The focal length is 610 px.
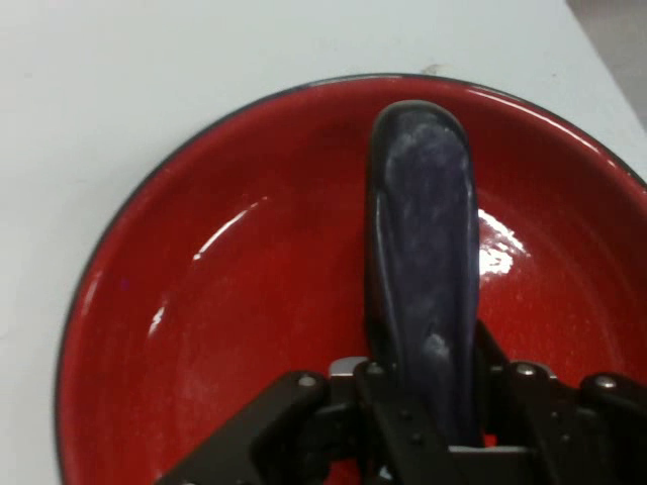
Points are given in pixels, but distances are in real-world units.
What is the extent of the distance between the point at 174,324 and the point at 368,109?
0.117m

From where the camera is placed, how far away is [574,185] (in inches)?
9.48

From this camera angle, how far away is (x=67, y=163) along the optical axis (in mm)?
297

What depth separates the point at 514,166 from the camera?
0.250 meters

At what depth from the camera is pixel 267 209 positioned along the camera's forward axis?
0.262 meters

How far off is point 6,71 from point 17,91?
15mm

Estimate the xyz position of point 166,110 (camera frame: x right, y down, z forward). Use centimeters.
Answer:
(-7.7, -6.4, 30.0)

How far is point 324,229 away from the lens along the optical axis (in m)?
0.260

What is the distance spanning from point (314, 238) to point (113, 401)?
0.101 m

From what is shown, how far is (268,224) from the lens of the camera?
0.261 meters

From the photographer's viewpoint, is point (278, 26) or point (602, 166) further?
point (278, 26)

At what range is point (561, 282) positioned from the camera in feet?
0.819

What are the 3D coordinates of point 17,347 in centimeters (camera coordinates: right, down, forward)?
(-13.7, 4.7, 27.6)

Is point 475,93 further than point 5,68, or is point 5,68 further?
point 5,68

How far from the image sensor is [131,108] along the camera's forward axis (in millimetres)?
302

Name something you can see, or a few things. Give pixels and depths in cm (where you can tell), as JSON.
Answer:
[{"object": "red plate", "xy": [202, 303], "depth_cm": 25.2}, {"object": "eggplant", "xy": [424, 274]}]

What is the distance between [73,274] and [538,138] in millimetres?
208
